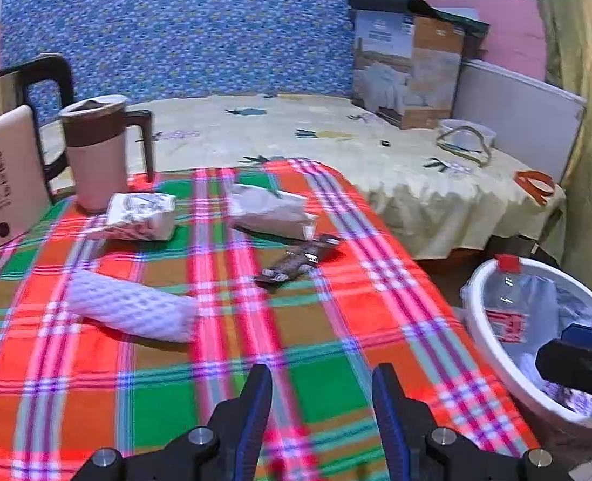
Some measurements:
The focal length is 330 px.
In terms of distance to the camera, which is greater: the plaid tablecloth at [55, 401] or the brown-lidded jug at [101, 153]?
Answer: the brown-lidded jug
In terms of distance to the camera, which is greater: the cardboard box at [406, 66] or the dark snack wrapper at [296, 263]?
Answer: the cardboard box
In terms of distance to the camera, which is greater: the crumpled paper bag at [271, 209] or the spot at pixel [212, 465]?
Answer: the crumpled paper bag at [271, 209]
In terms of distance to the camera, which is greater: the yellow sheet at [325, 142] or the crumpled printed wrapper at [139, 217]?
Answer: the yellow sheet
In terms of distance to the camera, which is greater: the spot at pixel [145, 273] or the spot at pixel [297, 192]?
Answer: the spot at pixel [297, 192]
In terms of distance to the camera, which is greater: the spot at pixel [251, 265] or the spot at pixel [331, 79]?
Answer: the spot at pixel [331, 79]
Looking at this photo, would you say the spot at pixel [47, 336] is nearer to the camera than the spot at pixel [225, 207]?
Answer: yes
